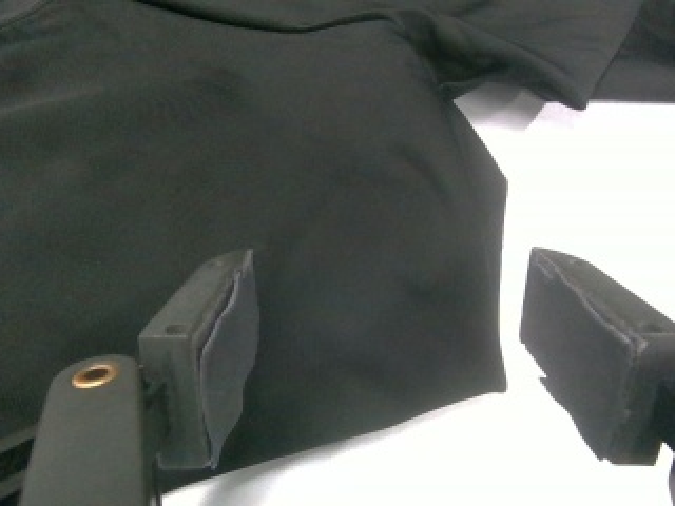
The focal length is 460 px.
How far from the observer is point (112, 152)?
14.9 centimetres

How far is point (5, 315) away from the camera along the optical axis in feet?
0.357

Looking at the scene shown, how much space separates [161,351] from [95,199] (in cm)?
8.7

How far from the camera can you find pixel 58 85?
175 millimetres

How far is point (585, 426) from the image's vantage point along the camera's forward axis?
0.254 feet

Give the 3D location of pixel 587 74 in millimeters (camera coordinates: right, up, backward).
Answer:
(115, 82, -206)

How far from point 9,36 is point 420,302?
0.187 m

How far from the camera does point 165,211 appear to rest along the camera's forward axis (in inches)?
5.31

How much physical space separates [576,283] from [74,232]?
12.2cm

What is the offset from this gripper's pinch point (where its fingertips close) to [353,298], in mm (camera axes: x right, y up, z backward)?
(-8, -4, -8)

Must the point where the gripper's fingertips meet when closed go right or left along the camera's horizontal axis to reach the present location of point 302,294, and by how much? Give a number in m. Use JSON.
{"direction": "left", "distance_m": 0.021}

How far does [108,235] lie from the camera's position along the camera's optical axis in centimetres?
12.6

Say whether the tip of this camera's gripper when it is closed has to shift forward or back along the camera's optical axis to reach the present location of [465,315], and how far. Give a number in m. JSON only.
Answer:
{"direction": "forward", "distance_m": 0.021}

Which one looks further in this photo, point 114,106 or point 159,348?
point 114,106

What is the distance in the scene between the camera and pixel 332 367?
0.106m

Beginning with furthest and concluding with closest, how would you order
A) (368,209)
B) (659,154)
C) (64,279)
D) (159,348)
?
(659,154), (368,209), (64,279), (159,348)

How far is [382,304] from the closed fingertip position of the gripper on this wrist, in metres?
0.009

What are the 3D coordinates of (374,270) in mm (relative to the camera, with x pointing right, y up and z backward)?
(10, -5, -128)

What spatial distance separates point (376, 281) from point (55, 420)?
0.084m

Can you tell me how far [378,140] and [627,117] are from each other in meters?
0.130

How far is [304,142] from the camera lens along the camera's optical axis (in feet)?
0.538

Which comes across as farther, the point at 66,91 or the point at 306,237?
the point at 66,91

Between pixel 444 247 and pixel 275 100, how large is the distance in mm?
87

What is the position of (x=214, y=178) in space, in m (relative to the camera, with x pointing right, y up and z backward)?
(-0.039, 0.024, -0.147)

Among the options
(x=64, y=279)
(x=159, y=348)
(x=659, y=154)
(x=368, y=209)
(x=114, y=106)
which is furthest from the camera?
(x=659, y=154)

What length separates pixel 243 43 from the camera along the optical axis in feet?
0.649
